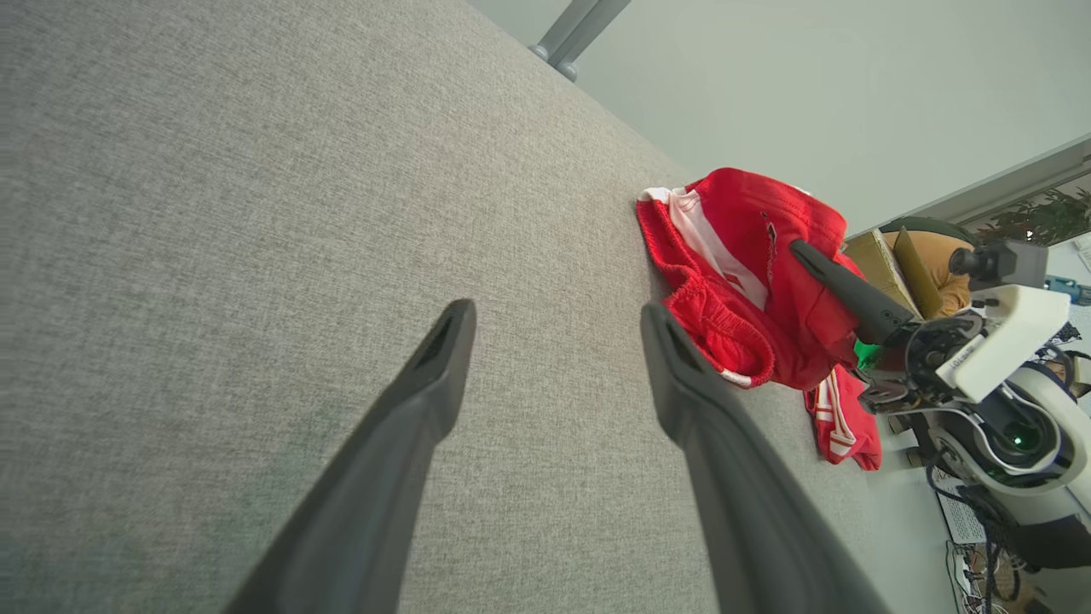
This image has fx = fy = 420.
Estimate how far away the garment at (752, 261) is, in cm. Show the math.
Physical span ≈ 17.6 cm
Edges: (726, 169), (789, 386)
Apparent span = √((789 - 726)² + (386 - 169)²) = 226 px
Depth = focal length · physical span / apparent span = 420 · 17.6 / 226 = 32.7 cm
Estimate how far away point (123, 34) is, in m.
0.14
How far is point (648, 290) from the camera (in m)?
0.30
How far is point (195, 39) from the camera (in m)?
0.16
